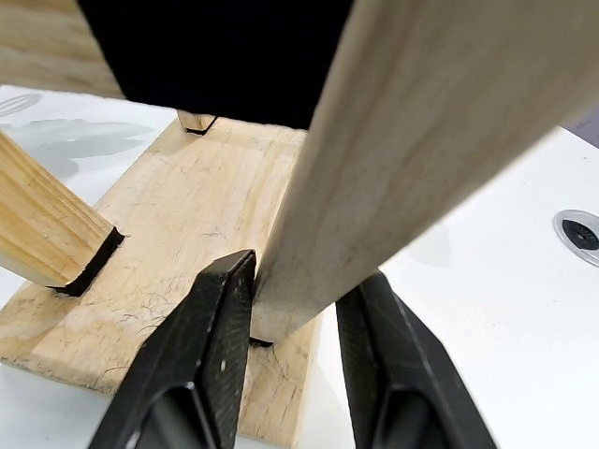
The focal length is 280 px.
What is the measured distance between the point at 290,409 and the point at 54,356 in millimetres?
110

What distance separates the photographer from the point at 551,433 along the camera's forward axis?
0.133 m

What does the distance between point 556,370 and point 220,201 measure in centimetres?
21.5

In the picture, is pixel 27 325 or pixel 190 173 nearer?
pixel 27 325

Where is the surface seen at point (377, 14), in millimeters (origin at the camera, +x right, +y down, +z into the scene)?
(9, -24, 30)

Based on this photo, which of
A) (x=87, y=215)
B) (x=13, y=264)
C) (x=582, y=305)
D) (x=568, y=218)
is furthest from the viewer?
(x=568, y=218)

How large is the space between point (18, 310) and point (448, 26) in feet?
0.653

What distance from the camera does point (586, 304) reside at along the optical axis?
178 mm

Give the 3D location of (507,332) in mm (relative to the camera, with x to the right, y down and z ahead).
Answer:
(121, 51, 163)

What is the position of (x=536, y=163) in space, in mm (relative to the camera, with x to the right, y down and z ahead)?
(227, -75, 268)

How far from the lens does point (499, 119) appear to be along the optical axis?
3.4cm

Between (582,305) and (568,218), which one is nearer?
(582,305)

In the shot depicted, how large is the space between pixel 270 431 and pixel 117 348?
0.252 feet

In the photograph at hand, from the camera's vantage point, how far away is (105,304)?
0.139 m

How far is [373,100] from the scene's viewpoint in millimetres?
35

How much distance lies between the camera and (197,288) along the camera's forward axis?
6.9cm

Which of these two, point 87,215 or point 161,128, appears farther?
point 161,128

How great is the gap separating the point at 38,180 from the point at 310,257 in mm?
126

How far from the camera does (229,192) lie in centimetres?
19.3

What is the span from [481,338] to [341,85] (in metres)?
0.175

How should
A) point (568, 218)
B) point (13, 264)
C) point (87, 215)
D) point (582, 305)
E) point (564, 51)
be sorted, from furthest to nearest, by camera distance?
1. point (568, 218)
2. point (582, 305)
3. point (87, 215)
4. point (13, 264)
5. point (564, 51)

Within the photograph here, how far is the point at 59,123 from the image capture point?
0.826ft

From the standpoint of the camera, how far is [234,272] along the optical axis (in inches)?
2.88
